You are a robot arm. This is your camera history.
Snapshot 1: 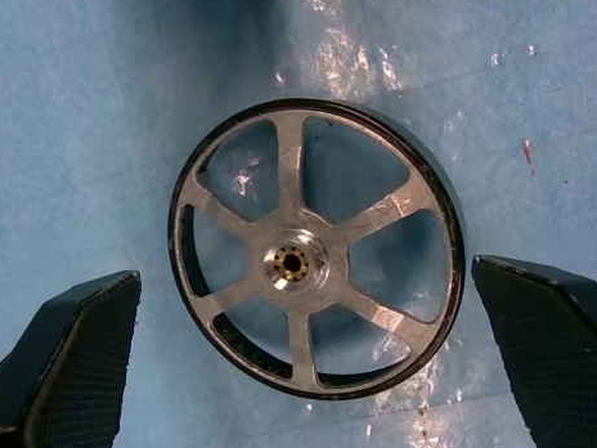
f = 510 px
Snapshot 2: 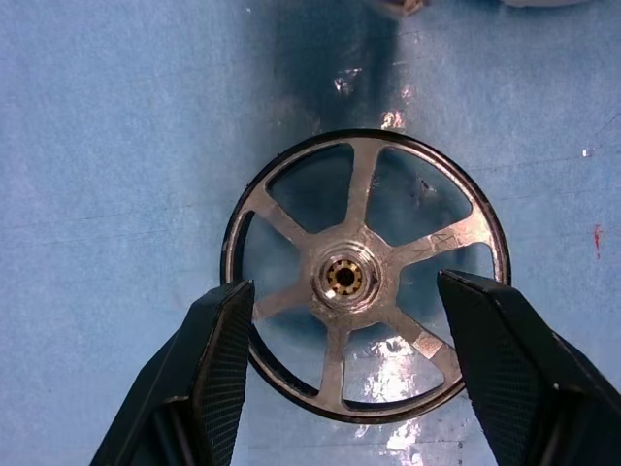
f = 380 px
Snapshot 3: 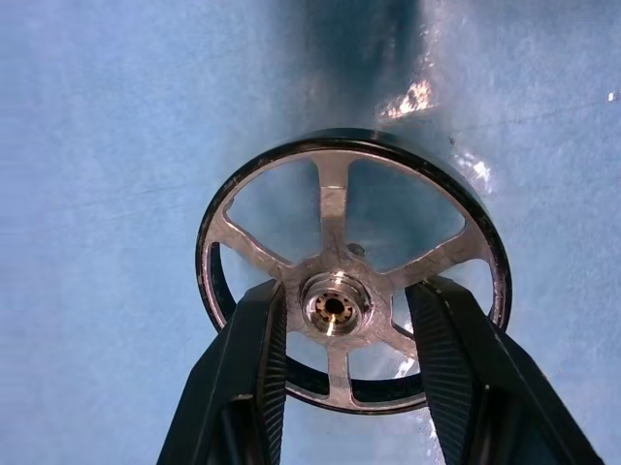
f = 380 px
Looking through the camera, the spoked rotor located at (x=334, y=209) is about 99 mm away.
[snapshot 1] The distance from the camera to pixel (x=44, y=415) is 61 mm.
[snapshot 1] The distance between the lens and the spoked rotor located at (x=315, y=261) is 133 mm.
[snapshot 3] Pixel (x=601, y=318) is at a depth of 139 mm.
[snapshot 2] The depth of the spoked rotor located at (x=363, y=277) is 112 mm.
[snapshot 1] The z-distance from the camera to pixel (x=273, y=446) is 179 mm.
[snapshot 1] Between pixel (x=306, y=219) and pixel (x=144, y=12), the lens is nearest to pixel (x=306, y=219).
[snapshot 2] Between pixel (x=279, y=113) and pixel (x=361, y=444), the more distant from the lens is pixel (x=361, y=444).
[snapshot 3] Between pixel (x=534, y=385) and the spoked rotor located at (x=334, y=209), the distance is 58 mm.
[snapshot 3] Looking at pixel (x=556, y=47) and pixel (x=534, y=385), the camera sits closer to pixel (x=534, y=385).
